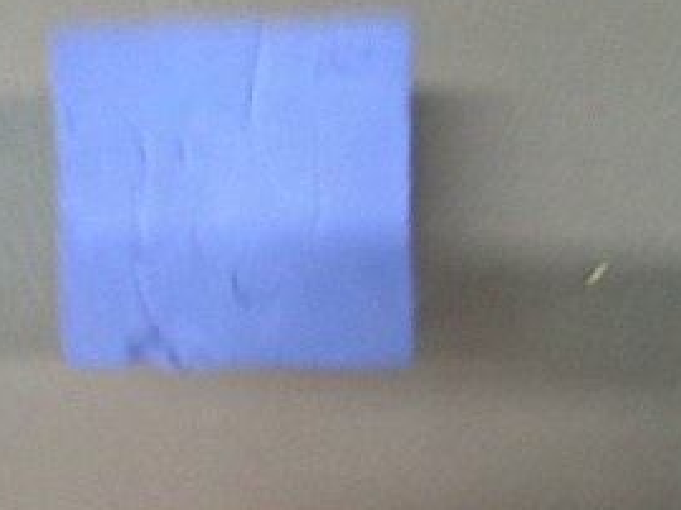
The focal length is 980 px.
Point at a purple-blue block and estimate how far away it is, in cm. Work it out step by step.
Location: (235, 150)
Opposite edges: (60, 193), (411, 190)
Span in pixels = √((411 − 60)² + (193 − 190)²) = 351 px
Actual span ≈ 6.0 cm
Distance = focal length × actual span / span in pixels = 980 × 6.0 / 351 = 16.8 cm
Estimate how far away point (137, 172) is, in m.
0.167
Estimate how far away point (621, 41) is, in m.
0.219
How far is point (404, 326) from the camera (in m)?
0.169
